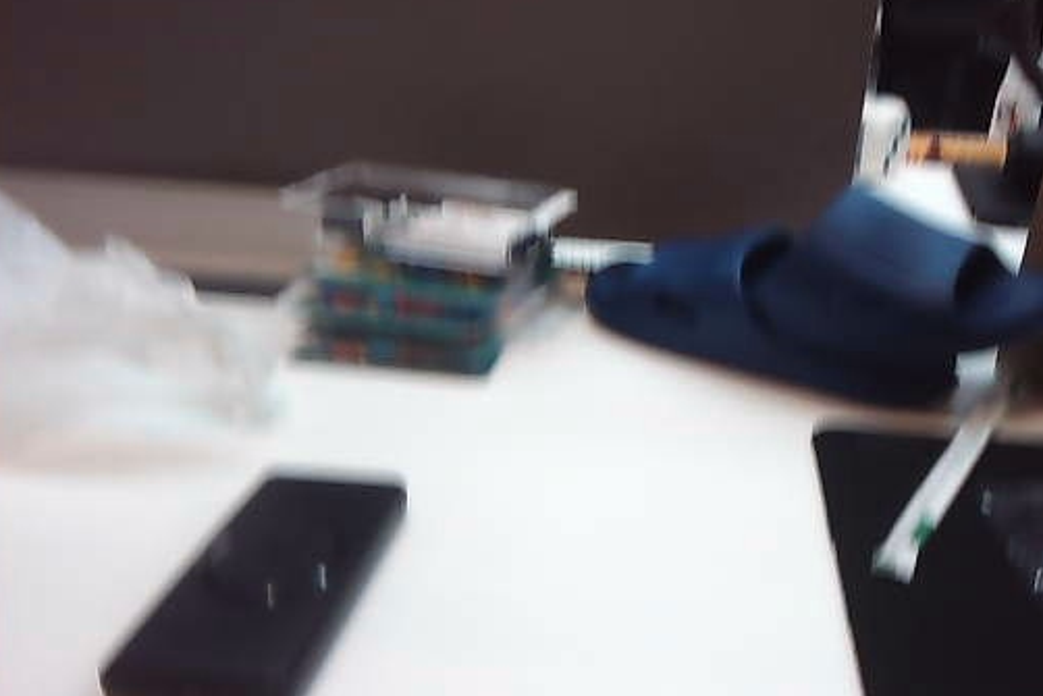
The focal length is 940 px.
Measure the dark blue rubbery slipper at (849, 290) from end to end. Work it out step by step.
True size ≈ 25.9 cm
Edges: (665, 245), (1030, 336)
Size in the image = √((1030 - 665)² + (336 - 245)²) = 376 px
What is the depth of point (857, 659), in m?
0.380
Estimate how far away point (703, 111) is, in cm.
73.2
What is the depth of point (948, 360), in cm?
56.0
